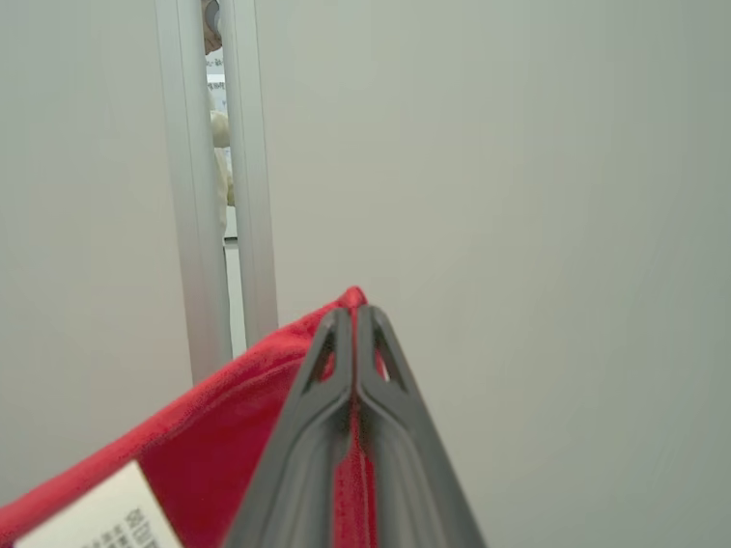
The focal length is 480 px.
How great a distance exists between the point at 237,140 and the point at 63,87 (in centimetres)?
16.9

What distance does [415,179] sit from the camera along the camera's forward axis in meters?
0.460

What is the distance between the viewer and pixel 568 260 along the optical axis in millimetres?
474

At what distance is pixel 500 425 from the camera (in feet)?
1.576

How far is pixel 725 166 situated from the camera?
18.64 inches

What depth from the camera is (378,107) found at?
0.453 m

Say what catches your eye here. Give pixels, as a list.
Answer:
- garment (183, 438)

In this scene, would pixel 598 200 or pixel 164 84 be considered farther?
pixel 598 200

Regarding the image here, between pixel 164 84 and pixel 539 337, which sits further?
pixel 539 337

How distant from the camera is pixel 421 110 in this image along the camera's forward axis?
45.6 cm

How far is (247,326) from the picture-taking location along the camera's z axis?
1.506ft

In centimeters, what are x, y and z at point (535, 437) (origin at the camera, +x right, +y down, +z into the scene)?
(17.0, 16.5, 48.4)

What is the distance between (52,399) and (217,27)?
1.288 feet

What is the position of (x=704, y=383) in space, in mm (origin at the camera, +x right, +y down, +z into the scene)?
(342, 111, 492)

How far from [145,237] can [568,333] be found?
421mm

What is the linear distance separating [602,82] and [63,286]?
1.794 feet

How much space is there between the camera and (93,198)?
1.433 feet
